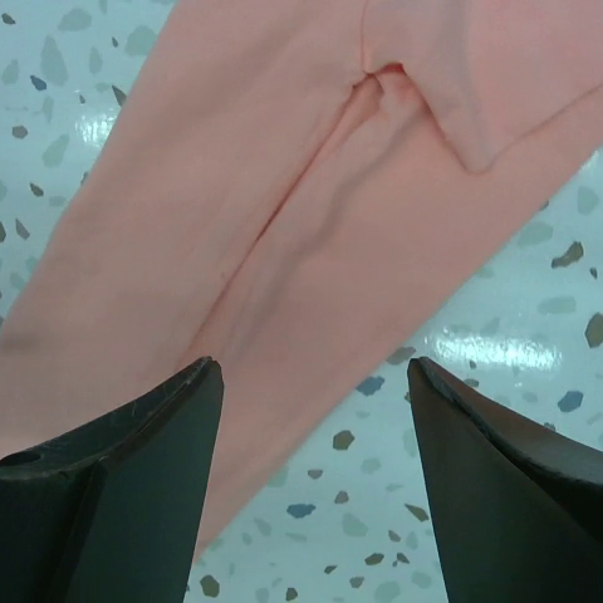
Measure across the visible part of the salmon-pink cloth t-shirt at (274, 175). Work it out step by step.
Real size ~ 21.9 cm
Opposite edges: (152, 53), (421, 323)
Size in the image = sqrt((421 - 152)**2 + (323 - 53)**2) = 381 px
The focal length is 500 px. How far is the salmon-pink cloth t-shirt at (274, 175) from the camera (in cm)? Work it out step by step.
Depth = focal length * real size / size in the image = 500 * 21.9 / 381 = 28.7 cm
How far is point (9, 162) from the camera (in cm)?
30.5
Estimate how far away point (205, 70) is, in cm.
27.7
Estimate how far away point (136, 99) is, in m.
0.283
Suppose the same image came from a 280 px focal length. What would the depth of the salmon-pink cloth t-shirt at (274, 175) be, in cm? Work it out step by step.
Depth = focal length * real size / size in the image = 280 * 21.9 / 381 = 16.1 cm
